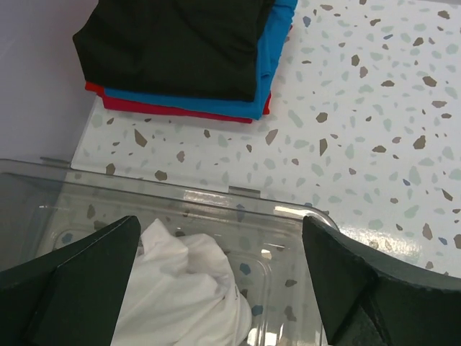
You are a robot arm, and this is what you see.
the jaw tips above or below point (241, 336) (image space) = Above.
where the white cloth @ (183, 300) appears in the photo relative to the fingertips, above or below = Below.
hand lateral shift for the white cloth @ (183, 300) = Left: 42 mm.
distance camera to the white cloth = 268 mm.
